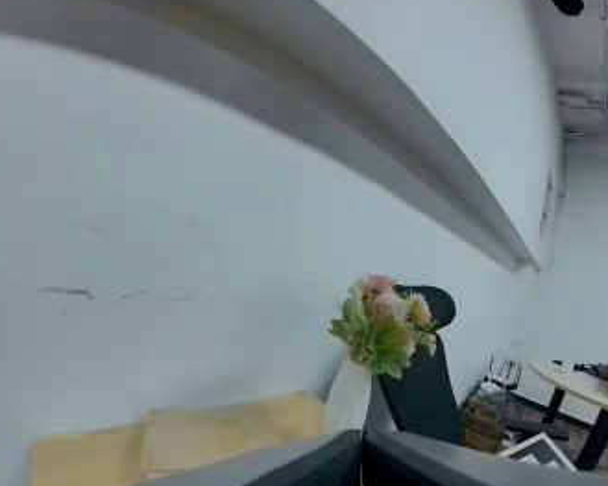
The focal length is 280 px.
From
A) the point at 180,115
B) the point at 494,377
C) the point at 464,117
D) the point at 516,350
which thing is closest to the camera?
the point at 180,115

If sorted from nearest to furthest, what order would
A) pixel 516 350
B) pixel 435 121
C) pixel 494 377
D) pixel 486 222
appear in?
pixel 435 121 → pixel 486 222 → pixel 494 377 → pixel 516 350

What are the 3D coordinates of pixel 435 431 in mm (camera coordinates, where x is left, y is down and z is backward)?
(-405, 602, -694)

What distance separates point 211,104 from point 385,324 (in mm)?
478

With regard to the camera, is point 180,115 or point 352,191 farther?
point 352,191

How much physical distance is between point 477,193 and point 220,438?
45.89 inches

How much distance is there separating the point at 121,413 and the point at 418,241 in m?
0.966

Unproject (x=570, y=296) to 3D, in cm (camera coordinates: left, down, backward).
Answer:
(-289.6, 47.6, -217.1)

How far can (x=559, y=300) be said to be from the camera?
2.256 metres

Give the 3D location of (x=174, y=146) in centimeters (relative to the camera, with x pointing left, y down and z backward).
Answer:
(21.8, -16.4, -46.6)

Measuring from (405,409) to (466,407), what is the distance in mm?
1601

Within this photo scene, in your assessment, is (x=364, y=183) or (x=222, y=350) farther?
(x=364, y=183)

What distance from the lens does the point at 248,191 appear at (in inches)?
21.89

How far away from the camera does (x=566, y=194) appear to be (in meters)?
2.429

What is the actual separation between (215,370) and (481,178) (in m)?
0.985

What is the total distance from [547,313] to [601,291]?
66.6cm

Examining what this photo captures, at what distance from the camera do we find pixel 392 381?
0.657 metres

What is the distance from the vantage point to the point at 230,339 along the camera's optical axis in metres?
0.560

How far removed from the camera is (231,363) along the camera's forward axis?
22.26 inches

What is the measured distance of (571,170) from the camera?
2.417 m

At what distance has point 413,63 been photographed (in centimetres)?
53.6

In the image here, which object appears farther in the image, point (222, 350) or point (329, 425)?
point (222, 350)

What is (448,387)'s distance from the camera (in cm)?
88.8
